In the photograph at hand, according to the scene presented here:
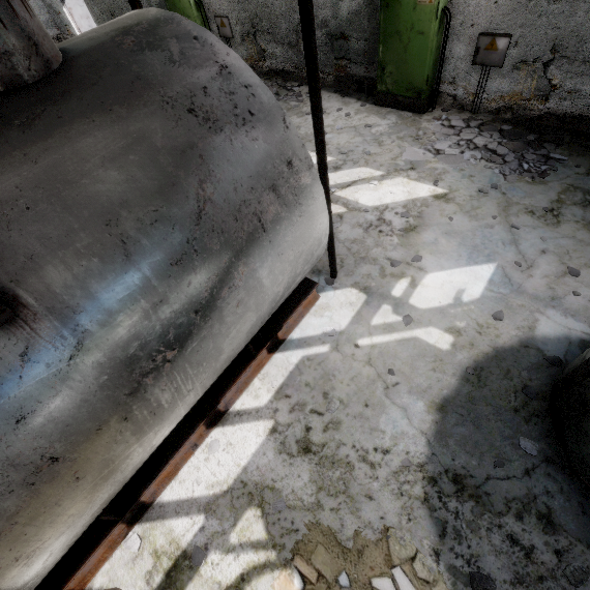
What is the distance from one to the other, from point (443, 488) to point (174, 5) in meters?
14.4

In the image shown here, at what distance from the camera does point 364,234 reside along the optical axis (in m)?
6.08

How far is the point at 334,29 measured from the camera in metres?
8.41

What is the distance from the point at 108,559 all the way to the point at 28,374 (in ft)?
10.2

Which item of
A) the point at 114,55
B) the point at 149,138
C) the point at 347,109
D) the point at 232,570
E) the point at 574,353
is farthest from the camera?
the point at 347,109

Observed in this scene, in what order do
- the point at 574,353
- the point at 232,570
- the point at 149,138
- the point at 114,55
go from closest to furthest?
1. the point at 149,138
2. the point at 114,55
3. the point at 232,570
4. the point at 574,353

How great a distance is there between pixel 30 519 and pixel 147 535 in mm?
2059

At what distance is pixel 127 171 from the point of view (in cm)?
235

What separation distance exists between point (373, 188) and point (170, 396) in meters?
5.63

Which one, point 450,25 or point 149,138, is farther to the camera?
point 450,25

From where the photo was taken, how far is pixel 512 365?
4.32m

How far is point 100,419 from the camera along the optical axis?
242 centimetres

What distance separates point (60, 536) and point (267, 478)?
2.08 meters

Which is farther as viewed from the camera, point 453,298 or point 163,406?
point 453,298

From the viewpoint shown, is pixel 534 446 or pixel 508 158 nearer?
pixel 534 446

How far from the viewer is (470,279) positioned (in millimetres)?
5164

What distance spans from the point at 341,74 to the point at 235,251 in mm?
8822

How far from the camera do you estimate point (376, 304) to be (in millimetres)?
5181

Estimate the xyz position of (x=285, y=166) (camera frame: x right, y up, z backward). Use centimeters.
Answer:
(-9, 120, -305)

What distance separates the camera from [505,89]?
7.09 metres

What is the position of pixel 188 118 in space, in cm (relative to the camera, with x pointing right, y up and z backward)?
(-84, 140, -260)

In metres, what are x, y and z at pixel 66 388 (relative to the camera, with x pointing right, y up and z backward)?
(-1.49, -0.61, -2.21)

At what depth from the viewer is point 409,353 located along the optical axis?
15.2 feet
